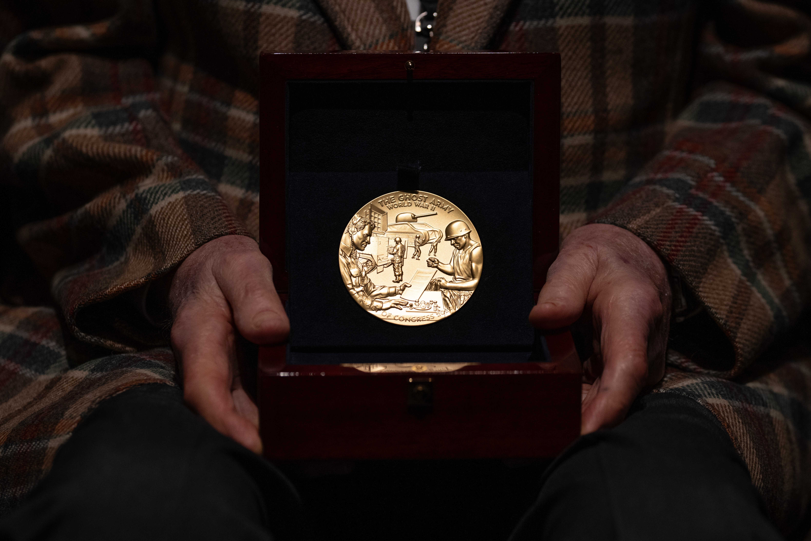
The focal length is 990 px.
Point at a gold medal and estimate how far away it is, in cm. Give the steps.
Position in the image: (409, 258)
Endpoints: (338, 250), (481, 266)
Size in the image = √((481 - 338)² + (266 - 250)²) = 144 px
Physical size ≈ 7.9 cm
Distance from the camera = focal length × physical size / size in the image = 990 × 7.9 / 144 = 54.3 cm
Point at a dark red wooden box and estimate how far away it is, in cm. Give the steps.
Position in the image: (401, 399)
Endpoints: (391, 52), (423, 457)
Size in the image = √((423 - 391)² + (457 - 52)²) = 406 px
Physical size ≈ 19.1 cm
Distance from the camera = focal length × physical size / size in the image = 990 × 19.1 / 406 = 46.6 cm
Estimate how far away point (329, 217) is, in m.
0.54
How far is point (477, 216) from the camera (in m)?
0.55
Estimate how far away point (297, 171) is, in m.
0.54
